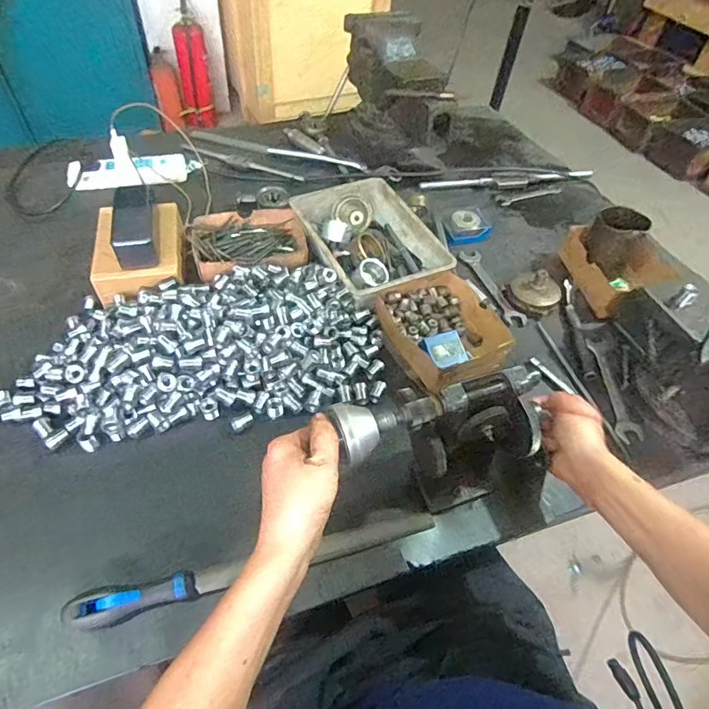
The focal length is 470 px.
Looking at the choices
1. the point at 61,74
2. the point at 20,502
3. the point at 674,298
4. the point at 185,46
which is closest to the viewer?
the point at 20,502

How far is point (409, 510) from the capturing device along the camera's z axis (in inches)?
20.41

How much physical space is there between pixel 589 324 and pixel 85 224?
0.835 metres

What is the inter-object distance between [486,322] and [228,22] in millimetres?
2077

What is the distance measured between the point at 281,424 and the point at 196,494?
12.5cm

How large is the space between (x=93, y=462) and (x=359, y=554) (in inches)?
12.60

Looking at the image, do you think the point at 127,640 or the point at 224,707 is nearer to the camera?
the point at 224,707

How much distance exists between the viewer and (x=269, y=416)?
22.55 inches

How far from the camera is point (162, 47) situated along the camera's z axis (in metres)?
2.003

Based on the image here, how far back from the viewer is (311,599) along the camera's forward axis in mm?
464

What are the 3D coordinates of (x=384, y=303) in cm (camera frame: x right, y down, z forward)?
(4.2, -7.2, 67.2)

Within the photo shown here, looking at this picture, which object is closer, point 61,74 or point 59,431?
point 59,431

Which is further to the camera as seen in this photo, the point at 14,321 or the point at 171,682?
the point at 14,321

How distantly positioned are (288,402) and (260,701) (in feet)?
1.067

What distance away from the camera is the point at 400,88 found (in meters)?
0.894

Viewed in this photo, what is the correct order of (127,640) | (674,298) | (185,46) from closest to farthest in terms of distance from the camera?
(127,640) < (674,298) < (185,46)

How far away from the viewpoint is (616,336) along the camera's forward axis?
70.8 cm

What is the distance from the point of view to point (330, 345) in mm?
633

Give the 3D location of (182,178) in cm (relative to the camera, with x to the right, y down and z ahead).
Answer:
(-33.5, -34.3, 90.1)

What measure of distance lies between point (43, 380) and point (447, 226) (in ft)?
2.182

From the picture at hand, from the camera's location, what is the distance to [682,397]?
0.608 metres

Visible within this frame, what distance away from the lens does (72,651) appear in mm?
413

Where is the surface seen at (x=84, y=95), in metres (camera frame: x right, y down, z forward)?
(-1.099, -1.053, 1.869)
